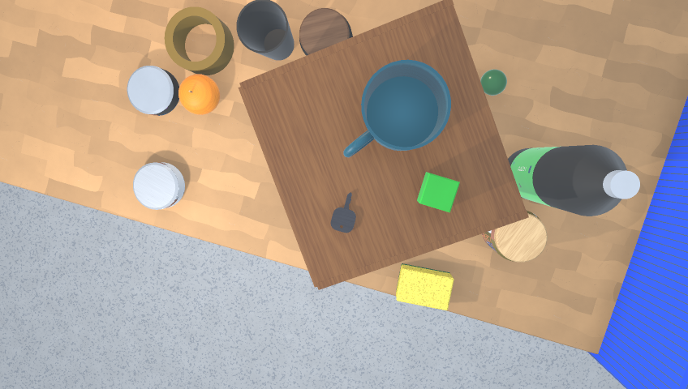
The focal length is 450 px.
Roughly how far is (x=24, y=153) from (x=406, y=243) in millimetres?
764

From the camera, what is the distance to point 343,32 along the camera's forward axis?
27.07 inches

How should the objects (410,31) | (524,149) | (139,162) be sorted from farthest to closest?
(139,162) > (524,149) > (410,31)

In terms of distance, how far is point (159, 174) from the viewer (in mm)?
799

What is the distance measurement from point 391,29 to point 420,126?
11.5cm

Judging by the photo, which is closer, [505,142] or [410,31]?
[410,31]

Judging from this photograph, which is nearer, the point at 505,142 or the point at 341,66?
the point at 341,66

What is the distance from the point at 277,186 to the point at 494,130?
0.26m

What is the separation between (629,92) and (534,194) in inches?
11.48

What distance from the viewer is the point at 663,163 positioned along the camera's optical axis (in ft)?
2.50

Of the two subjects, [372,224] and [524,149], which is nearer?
[372,224]

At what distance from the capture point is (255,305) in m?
1.53

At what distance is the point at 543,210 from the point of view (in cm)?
78.5

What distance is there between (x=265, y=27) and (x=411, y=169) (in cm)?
41.4

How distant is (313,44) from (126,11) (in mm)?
382

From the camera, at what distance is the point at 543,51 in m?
0.76

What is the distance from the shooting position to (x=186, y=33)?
2.633 ft

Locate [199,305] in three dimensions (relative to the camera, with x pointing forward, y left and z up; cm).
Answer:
(154.2, 49.7, -38.0)

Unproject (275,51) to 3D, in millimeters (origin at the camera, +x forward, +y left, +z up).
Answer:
(702, 107, 224)

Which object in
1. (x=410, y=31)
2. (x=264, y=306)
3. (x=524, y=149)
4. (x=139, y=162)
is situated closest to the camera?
(x=410, y=31)

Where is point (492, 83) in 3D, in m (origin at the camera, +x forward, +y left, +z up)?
(0.734, -0.243, 0.182)

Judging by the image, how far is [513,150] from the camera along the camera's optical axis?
2.562ft

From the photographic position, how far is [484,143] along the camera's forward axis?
1.700 feet
